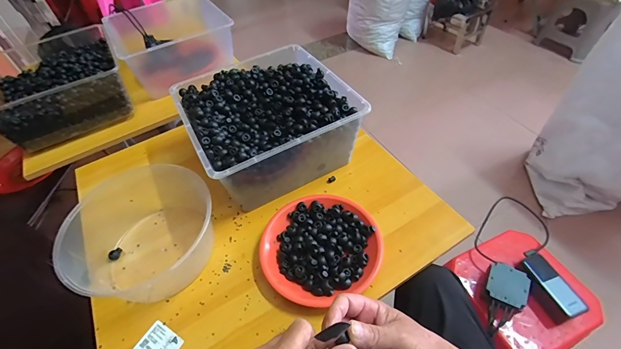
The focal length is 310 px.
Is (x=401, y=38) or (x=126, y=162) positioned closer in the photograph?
(x=126, y=162)

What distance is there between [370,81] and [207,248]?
1.28 m

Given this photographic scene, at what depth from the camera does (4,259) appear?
0.60 m

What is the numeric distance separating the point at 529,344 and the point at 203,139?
0.72 meters

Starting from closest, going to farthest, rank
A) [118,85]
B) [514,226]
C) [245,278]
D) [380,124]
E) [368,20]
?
[245,278] < [118,85] < [514,226] < [380,124] < [368,20]

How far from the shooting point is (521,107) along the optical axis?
137.0 centimetres

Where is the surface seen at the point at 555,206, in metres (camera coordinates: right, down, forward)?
(0.824, 0.109, 1.053)

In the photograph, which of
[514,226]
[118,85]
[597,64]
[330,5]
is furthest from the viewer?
[330,5]

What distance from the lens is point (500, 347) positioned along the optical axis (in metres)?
0.62

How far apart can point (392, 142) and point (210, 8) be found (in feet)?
2.73

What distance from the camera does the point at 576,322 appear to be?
618 millimetres

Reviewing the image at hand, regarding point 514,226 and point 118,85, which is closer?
point 118,85

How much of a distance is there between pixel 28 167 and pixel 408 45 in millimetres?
1724

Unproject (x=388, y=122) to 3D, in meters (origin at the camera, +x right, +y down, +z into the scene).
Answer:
(0.346, -0.235, 1.397)

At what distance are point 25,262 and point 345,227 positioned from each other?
2.156 feet

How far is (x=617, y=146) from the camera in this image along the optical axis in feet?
2.87

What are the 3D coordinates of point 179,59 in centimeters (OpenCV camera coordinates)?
(-40.9, -36.0, 97.7)

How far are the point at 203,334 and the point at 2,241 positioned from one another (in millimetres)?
486

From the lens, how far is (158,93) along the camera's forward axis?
85.1cm

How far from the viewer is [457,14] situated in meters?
1.57

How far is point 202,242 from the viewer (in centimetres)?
55.3

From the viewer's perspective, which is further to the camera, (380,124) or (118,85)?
(380,124)

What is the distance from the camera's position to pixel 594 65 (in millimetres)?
830
